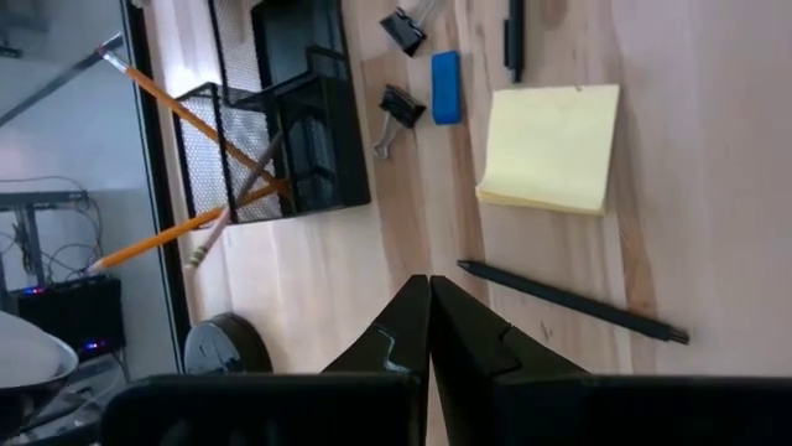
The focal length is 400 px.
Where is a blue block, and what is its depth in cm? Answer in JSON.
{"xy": [447, 84], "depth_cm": 28.4}
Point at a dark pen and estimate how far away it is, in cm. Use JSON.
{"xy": [650, 327], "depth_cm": 23.3}
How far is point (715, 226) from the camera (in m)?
0.22
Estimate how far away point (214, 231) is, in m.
0.28
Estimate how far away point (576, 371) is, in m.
0.06
